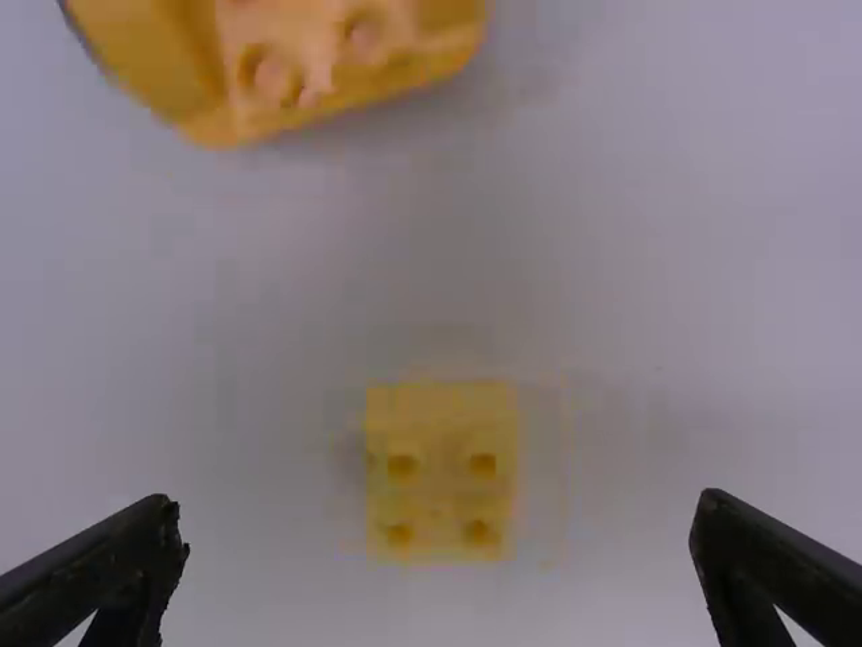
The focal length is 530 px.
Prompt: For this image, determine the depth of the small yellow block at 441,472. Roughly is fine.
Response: 10 cm

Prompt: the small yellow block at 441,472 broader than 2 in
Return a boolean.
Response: false

